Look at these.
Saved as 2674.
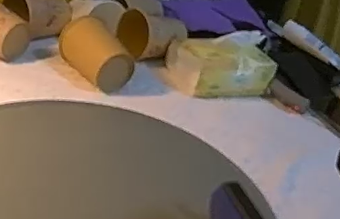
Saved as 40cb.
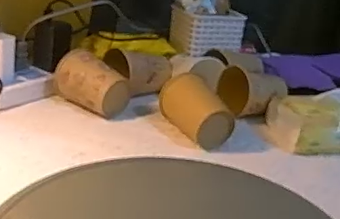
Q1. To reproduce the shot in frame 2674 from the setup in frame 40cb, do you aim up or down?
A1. down

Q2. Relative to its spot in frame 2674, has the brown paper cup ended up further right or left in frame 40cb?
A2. right

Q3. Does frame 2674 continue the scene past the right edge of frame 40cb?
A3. yes

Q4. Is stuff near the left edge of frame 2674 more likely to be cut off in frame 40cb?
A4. no

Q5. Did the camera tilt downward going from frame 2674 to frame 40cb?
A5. no

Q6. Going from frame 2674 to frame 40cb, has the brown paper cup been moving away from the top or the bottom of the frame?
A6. the top

